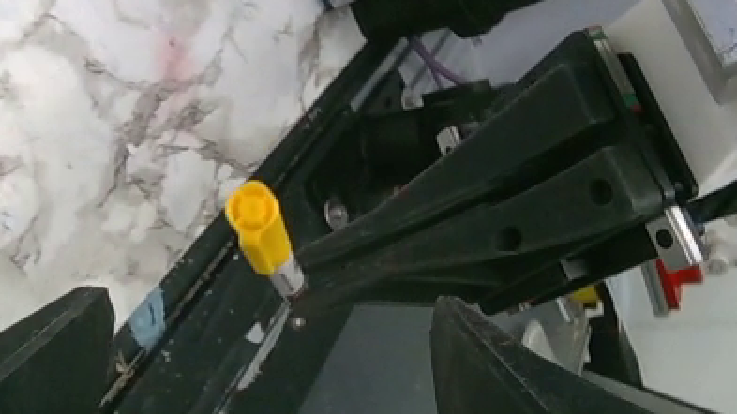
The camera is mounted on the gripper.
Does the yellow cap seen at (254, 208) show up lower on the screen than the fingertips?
No.

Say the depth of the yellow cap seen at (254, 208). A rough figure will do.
Looks like 0.17 m.

